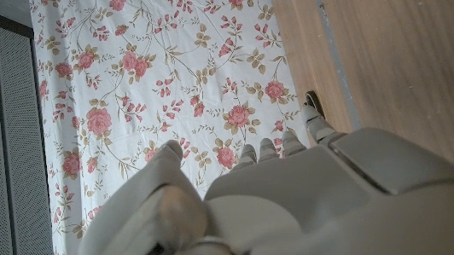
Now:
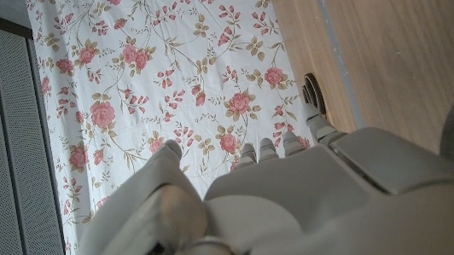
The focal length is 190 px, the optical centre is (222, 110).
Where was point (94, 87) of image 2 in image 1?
[92, 93]
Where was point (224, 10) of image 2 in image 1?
[226, 21]
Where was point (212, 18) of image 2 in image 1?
[214, 28]
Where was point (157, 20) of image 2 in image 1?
[158, 27]
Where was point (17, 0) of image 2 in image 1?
[23, 1]
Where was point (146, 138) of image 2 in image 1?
[142, 147]
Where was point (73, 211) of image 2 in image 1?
[64, 219]
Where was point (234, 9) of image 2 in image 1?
[236, 20]
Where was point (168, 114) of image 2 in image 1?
[165, 124]
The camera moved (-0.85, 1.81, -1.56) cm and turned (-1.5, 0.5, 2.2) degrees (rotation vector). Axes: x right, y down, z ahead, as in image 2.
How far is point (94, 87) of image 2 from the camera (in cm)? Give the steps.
Same point in image 1: (92, 93)
Lens distortion: small
With the camera's turn undone = (92, 93) rotated by (1.5, -0.5, -2.2) degrees = (89, 93)
Parallax in y = 93 - 87 = 6 px, too small to triangulate
Depth ≈ 63.8 cm
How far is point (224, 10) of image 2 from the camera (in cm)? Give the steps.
Same point in image 1: (226, 21)
Lens distortion: small, but non-square pixels can throw off triangulation
Depth ≈ 57.8 cm
